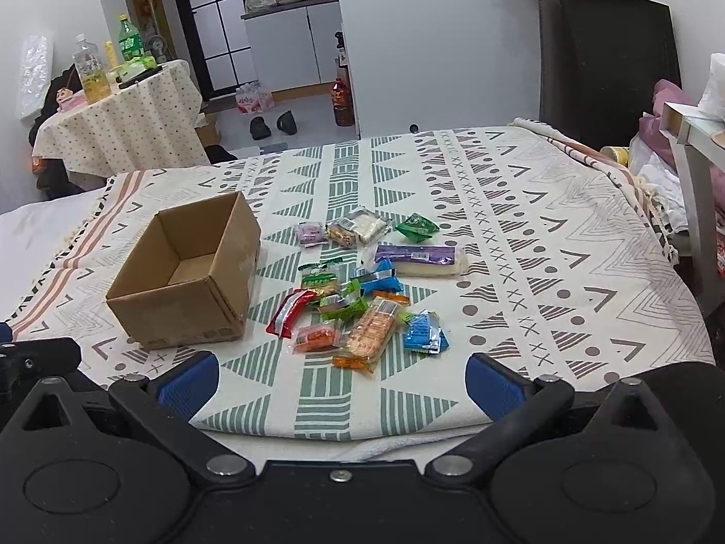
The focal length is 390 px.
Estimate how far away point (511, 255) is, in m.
0.474
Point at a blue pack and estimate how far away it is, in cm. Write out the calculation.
Pixel: (424, 332)
Edge pixels: (413, 315), (429, 354)
Apparent size = √((429 - 413)² + (354 - 315)²) = 42 px
Actual size ≈ 4.3 cm
Depth = focal length × actual size / apparent size = 390 × 4.3 / 42 = 39.9 cm
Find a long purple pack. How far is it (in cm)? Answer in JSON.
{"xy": [420, 257], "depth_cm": 46.1}
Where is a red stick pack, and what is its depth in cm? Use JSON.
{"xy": [288, 313], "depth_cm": 43.3}
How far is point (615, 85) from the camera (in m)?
0.622
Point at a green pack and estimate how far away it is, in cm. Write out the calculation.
Pixel: (416, 226)
Edge pixels: (405, 219), (430, 238)
Apparent size = √((430 - 405)² + (238 - 219)²) = 31 px
Actual size ≈ 4.3 cm
Depth = focal length × actual size / apparent size = 390 × 4.3 / 31 = 54.1 cm
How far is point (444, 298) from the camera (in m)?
0.434
